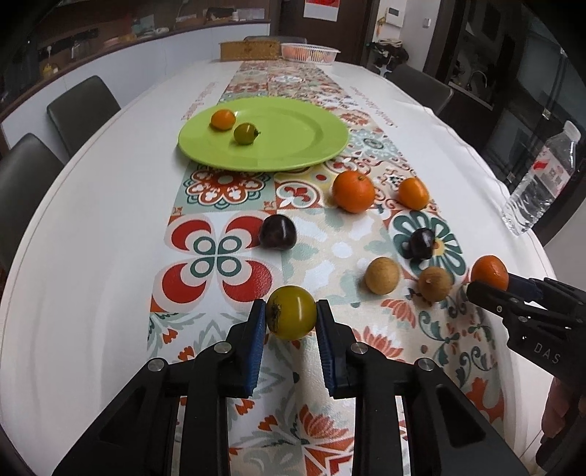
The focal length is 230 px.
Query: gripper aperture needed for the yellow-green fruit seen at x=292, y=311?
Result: 2.5 cm
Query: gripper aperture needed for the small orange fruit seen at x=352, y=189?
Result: 3.9 cm
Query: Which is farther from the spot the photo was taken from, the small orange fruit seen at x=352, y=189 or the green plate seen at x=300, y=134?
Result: the green plate
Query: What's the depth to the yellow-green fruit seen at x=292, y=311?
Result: 10.4 cm
